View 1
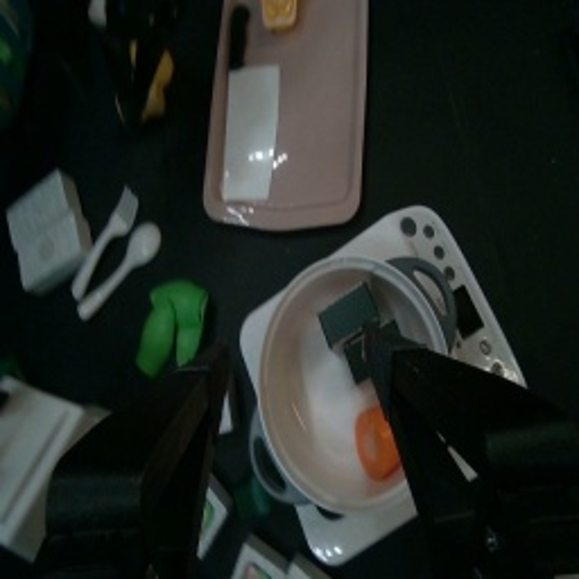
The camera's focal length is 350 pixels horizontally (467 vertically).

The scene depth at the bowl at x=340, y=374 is 27 cm.
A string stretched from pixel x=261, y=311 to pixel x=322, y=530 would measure 14 cm.
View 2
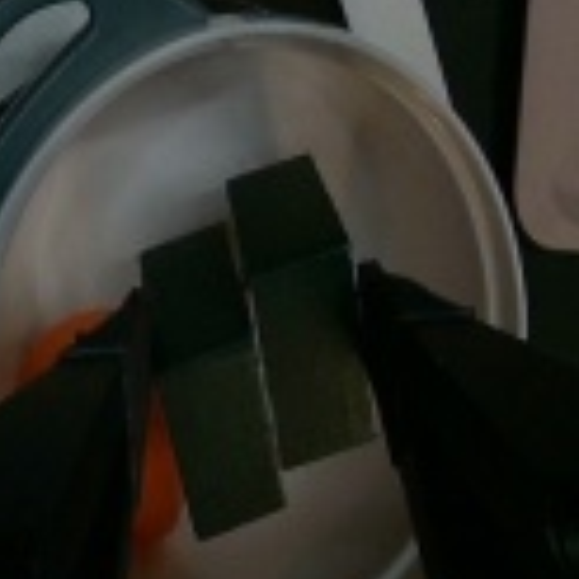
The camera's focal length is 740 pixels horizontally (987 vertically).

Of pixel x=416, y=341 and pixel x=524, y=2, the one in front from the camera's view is pixel x=416, y=341.
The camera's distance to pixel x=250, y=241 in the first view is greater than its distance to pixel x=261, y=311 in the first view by 5 cm.
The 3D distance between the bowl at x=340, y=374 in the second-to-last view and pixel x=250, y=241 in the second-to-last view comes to 14 cm.
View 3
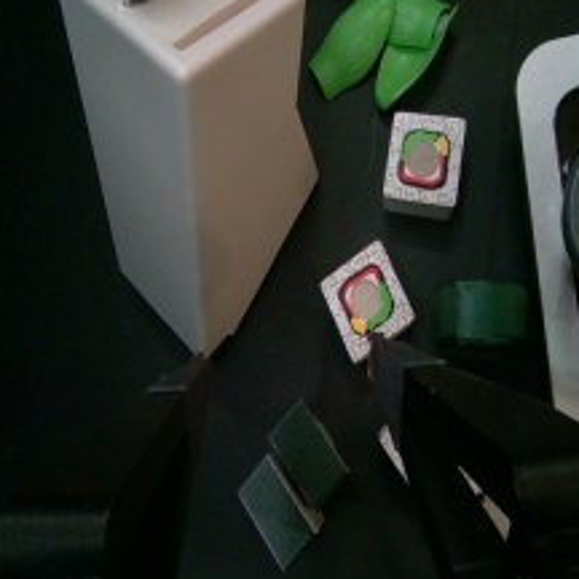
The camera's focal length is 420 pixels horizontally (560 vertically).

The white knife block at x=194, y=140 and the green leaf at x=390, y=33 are 16 cm apart.
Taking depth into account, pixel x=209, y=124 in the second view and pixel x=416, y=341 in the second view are 8 cm apart.
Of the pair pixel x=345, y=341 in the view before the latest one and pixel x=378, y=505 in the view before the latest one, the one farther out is pixel x=378, y=505 in the view before the latest one.
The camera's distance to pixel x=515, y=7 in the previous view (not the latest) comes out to 24 cm.
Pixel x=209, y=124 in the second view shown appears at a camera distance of 18 cm.
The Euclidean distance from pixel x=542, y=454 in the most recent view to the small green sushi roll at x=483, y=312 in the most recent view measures 12 cm.
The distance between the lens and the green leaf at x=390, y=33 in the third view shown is 26 cm.
